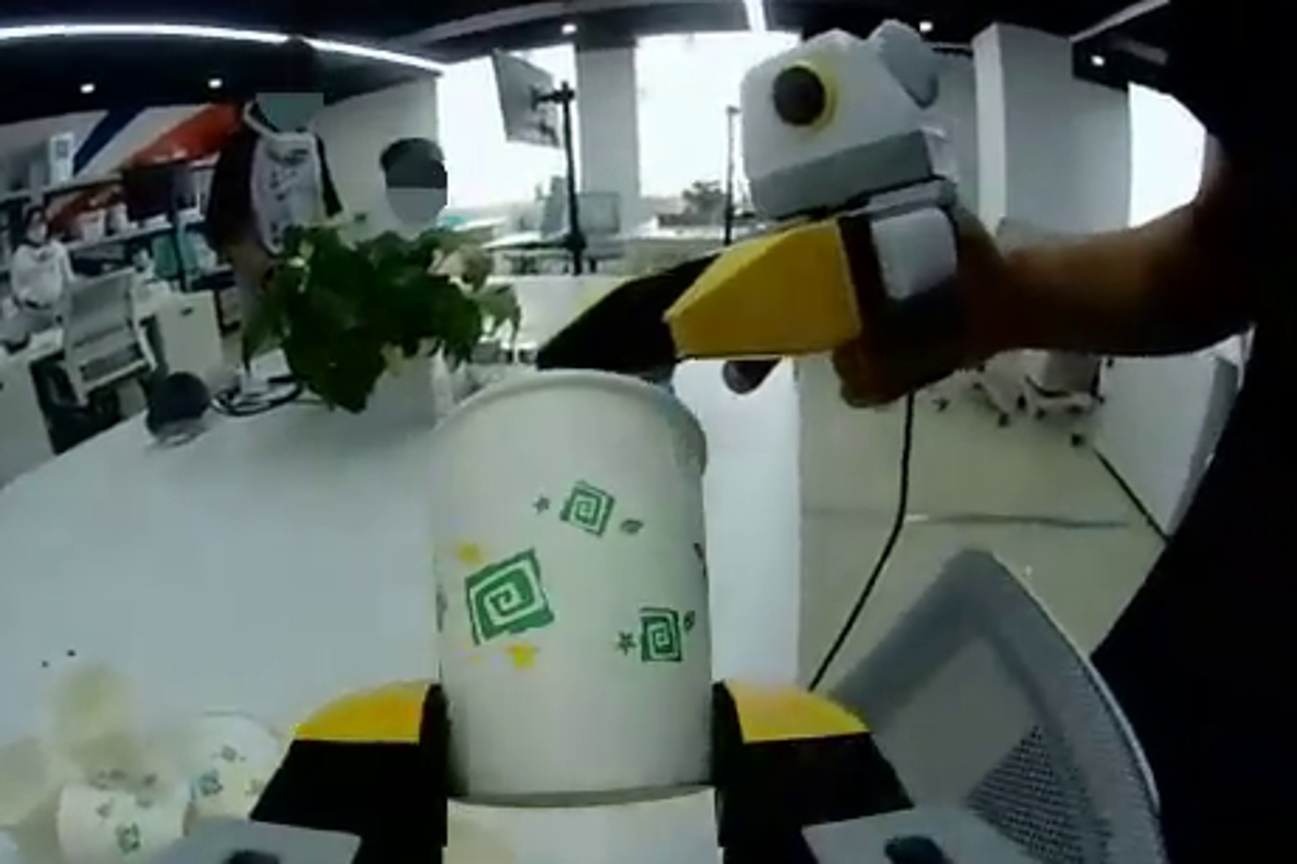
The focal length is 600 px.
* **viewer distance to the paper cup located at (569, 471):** 0.11 meters
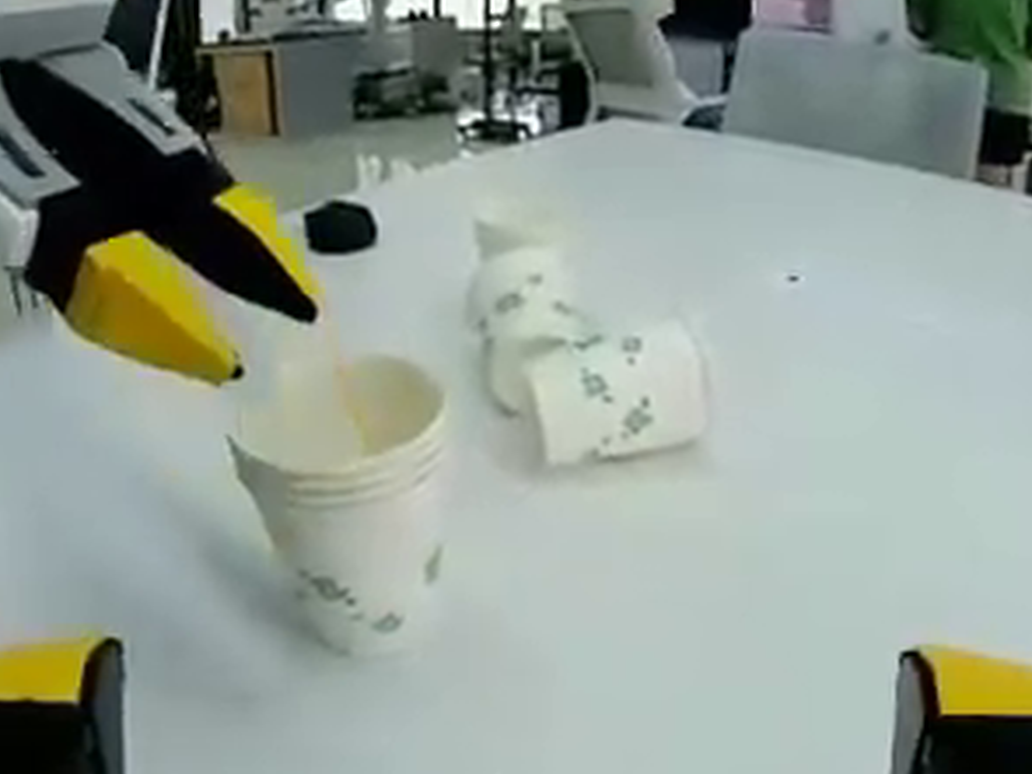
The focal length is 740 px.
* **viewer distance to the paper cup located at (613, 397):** 0.34 meters
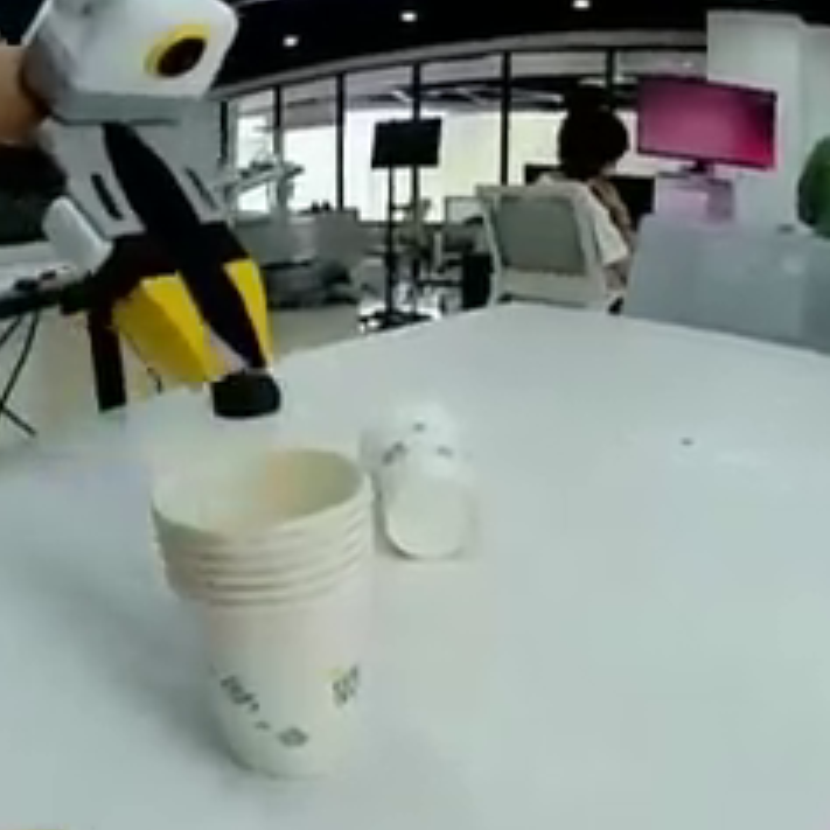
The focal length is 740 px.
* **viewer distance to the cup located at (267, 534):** 0.21 meters
